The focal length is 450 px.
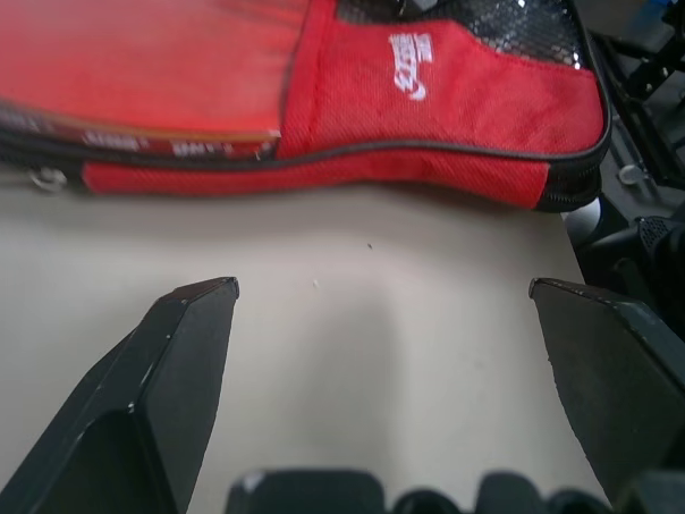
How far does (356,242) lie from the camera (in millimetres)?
164

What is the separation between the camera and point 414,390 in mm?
138

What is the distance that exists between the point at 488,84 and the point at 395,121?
47mm

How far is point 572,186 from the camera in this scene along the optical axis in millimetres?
160

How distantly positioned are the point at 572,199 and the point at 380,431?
0.111 metres

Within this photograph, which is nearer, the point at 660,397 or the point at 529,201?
the point at 660,397

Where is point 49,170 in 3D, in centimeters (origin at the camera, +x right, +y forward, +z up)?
(-9.3, 14.0, 2.7)

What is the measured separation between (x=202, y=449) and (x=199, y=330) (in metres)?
0.021

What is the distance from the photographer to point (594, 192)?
0.167m

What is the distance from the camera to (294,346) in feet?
0.448

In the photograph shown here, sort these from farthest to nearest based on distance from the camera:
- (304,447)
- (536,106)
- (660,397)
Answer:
(536,106) → (304,447) → (660,397)

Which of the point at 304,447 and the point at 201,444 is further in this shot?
the point at 304,447

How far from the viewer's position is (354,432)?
127 mm

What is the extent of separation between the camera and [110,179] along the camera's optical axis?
14.1cm

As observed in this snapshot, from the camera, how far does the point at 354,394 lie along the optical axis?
0.133 meters

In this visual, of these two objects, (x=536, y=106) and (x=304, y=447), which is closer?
(x=304, y=447)

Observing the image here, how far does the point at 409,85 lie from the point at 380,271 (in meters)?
0.068

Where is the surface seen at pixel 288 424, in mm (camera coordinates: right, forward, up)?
(-15, 124, -47)

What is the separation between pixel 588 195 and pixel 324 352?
0.115m

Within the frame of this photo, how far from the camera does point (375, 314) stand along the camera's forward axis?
150mm

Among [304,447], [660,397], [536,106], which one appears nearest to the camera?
[660,397]

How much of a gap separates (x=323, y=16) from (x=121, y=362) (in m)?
0.164

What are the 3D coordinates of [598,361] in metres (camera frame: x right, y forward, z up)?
(0.045, 0.077, -0.018)
